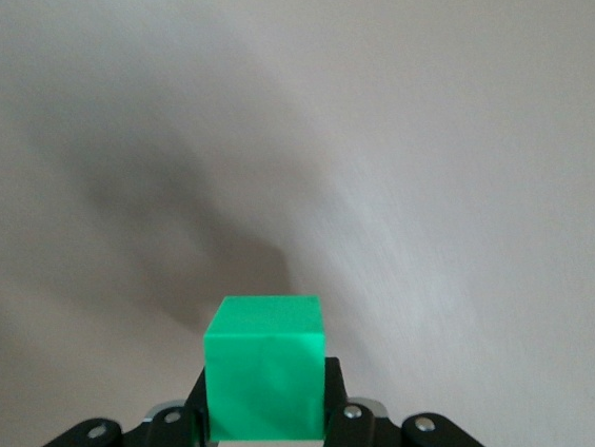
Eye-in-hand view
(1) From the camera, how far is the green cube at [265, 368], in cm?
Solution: The green cube at [265, 368] is at a depth of 11.6 centimeters.
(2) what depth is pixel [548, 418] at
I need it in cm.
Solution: The camera is separated from pixel [548, 418] by 20.4 centimeters.
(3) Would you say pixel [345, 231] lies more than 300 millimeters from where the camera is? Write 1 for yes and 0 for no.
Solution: 0
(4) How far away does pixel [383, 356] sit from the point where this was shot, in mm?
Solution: Pixel [383, 356] lies at roughly 200 millimeters from the camera.
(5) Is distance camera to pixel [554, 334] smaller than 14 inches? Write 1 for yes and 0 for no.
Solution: 1
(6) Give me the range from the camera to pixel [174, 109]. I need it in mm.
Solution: The depth of pixel [174, 109] is 189 millimeters.
